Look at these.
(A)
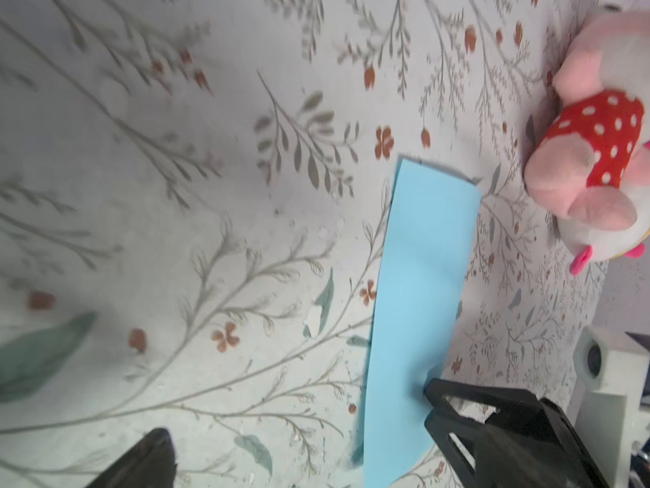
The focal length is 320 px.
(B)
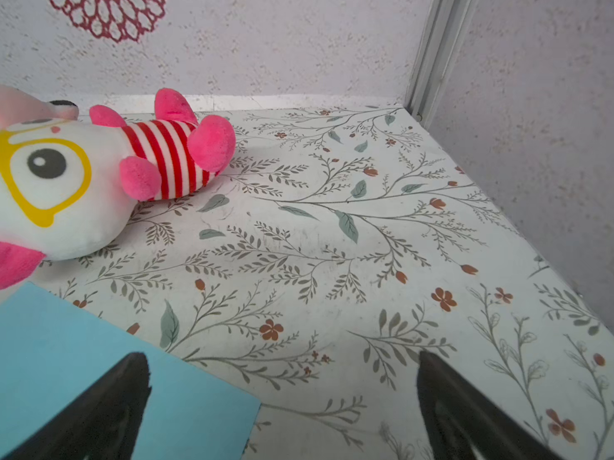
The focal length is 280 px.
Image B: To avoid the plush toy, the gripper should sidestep right.
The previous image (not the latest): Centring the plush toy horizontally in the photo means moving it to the left.
